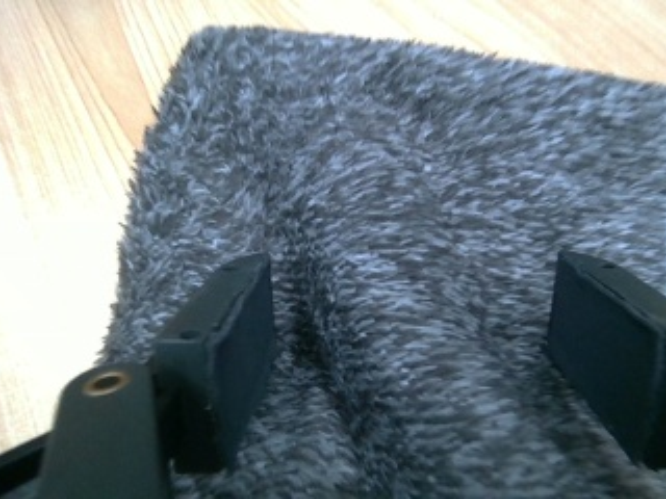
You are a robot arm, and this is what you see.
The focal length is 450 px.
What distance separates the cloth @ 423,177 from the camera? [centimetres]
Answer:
12.1
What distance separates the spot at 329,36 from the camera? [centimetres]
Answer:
15.9
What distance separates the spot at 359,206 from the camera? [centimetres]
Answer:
11.0
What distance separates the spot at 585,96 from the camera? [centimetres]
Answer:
13.8
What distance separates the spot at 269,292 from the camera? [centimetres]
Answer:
9.2
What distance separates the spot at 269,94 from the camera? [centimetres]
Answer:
14.2
